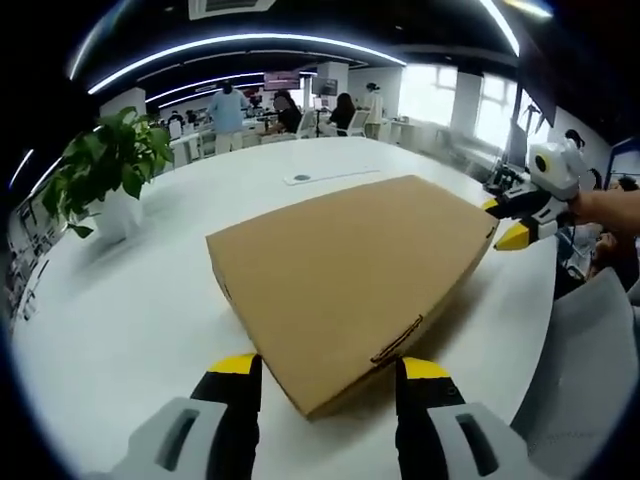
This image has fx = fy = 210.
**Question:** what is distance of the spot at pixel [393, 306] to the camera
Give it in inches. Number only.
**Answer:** 4.5

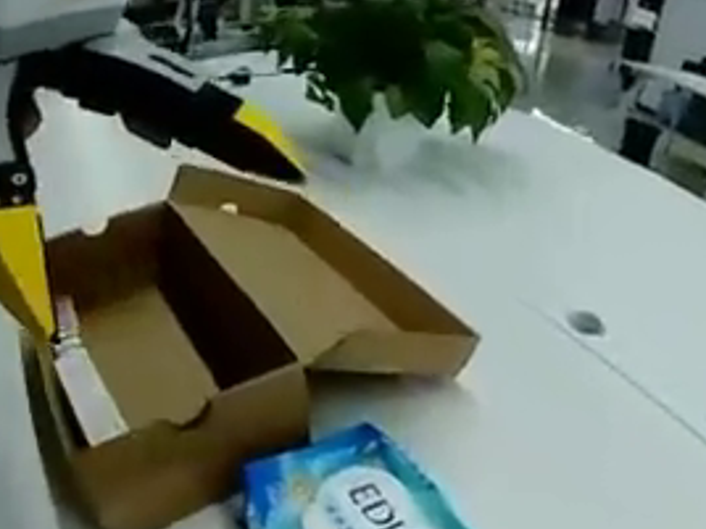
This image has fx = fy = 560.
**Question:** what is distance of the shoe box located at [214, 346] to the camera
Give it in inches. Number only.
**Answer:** 18.4

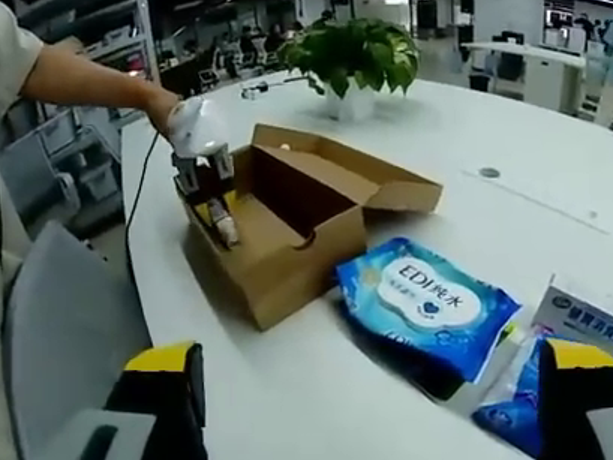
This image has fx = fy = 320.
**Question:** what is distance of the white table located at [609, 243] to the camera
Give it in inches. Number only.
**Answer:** 11.8

